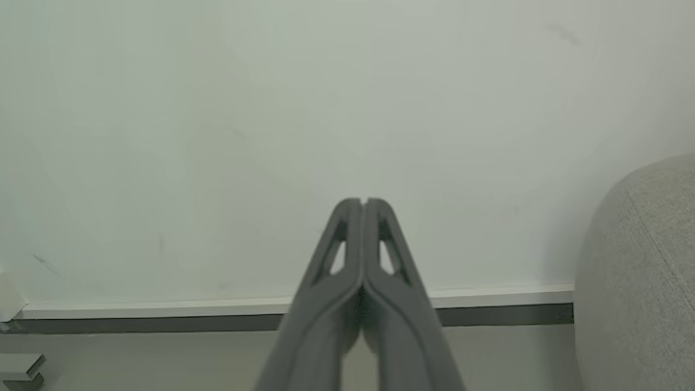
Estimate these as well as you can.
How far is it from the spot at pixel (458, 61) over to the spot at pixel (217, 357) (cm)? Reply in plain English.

Around 62.5 centimeters.

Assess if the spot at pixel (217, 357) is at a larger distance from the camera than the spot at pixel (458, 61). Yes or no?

Yes.

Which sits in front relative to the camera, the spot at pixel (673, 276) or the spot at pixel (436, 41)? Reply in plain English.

It looks like the spot at pixel (673, 276) is nearer.

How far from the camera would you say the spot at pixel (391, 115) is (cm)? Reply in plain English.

About 59.1 centimeters.

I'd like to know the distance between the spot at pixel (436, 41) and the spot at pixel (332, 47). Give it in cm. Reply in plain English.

Approximately 12.5 centimeters.

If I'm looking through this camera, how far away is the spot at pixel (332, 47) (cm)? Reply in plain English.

Approximately 56.3 centimeters.

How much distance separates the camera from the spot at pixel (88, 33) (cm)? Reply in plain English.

Estimated at 62.1 centimeters.

